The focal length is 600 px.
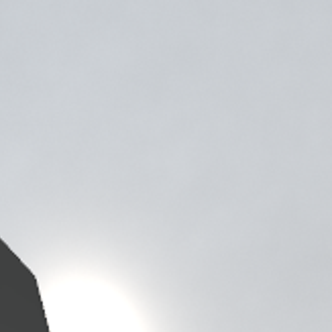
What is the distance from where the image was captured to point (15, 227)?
19.5cm

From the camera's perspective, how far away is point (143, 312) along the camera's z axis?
0.221 m

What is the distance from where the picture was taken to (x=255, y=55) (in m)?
0.206

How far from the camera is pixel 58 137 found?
0.191 metres
